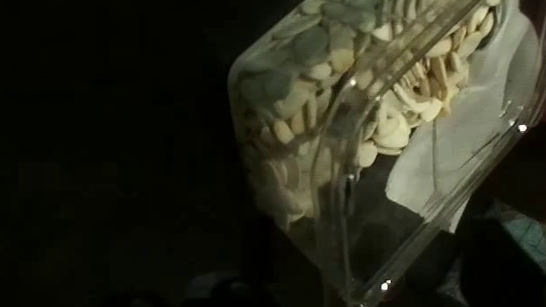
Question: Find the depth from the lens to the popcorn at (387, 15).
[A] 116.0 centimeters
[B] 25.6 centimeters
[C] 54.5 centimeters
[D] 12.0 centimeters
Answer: B

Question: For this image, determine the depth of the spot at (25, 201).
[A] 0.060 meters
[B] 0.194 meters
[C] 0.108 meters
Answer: B

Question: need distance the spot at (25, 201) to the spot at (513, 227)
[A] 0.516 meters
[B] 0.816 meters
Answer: A

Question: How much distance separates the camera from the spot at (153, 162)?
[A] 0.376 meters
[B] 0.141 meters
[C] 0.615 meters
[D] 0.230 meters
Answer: D

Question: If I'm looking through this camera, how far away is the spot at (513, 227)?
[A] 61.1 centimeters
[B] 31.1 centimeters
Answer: A

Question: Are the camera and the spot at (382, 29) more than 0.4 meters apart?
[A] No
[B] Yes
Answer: A

